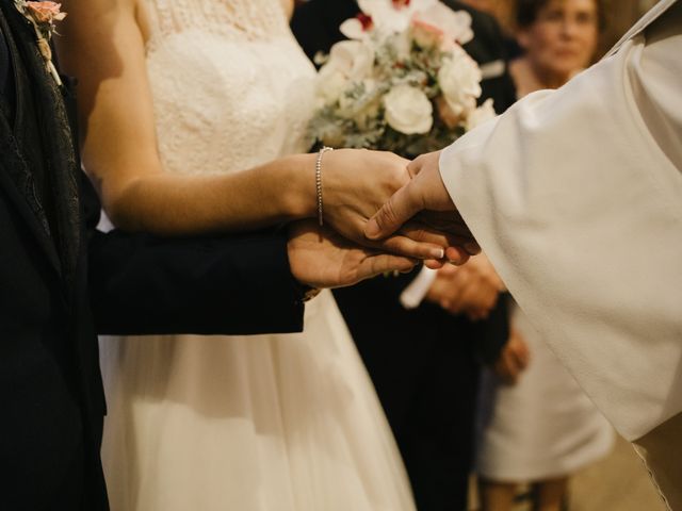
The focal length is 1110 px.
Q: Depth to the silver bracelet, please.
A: 115.7 centimeters
